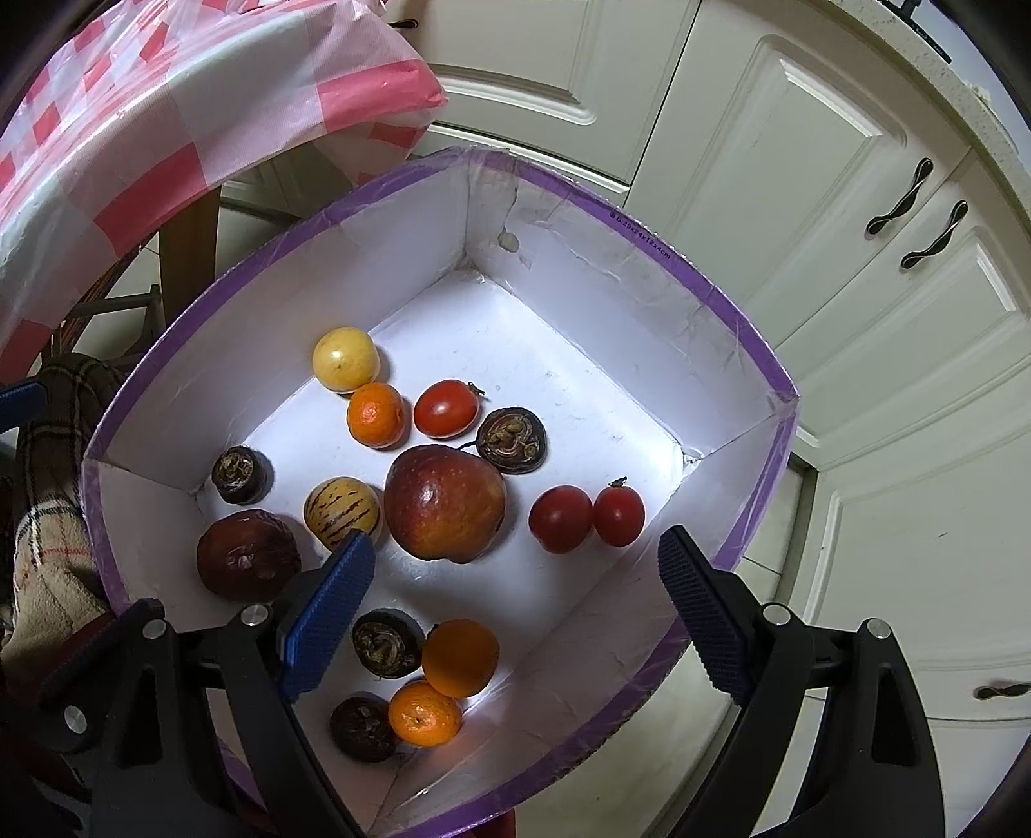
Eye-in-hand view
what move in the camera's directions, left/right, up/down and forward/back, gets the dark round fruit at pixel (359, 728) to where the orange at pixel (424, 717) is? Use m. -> 0.040 meters to the right; 0.017 meters up; 0.003 meters forward
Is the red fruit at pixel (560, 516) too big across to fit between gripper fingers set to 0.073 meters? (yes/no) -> no
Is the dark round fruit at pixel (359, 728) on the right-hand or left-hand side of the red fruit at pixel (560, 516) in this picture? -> left
